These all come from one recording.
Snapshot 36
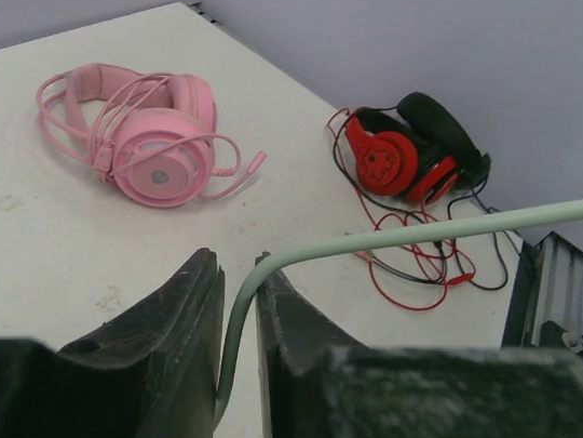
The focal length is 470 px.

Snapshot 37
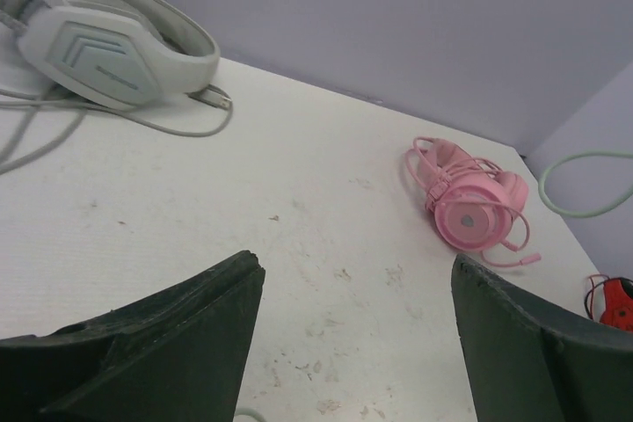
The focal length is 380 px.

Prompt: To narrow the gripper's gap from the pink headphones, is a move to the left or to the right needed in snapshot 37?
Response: right

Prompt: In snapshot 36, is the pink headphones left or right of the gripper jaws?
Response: left

